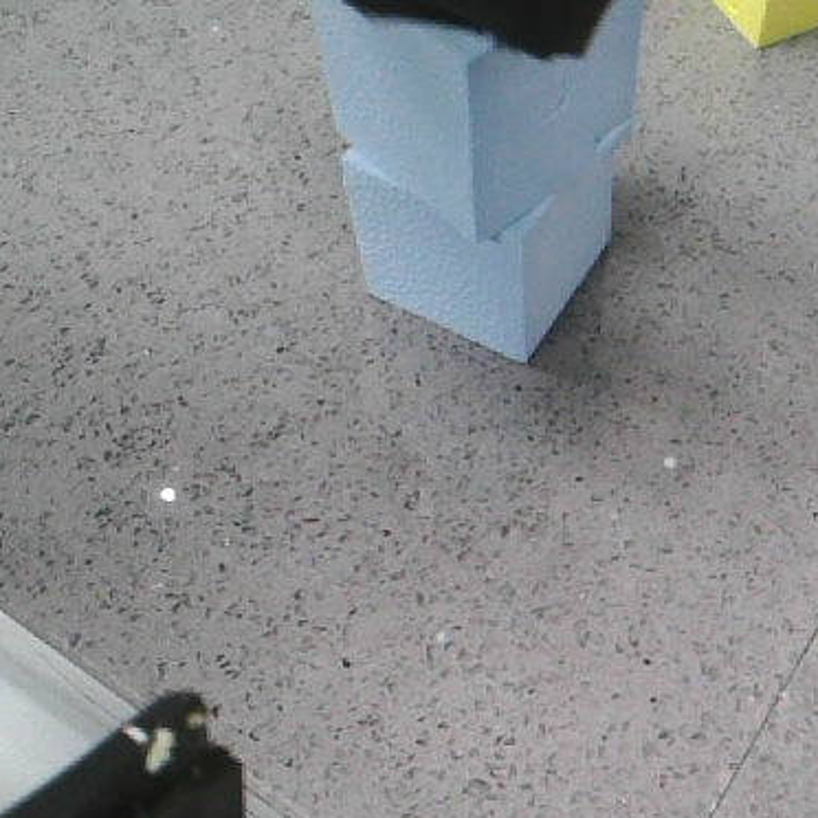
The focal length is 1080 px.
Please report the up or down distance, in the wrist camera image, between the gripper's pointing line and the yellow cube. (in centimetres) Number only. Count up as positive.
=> +9.0
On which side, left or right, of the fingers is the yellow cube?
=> right
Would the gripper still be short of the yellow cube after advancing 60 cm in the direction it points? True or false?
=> False.
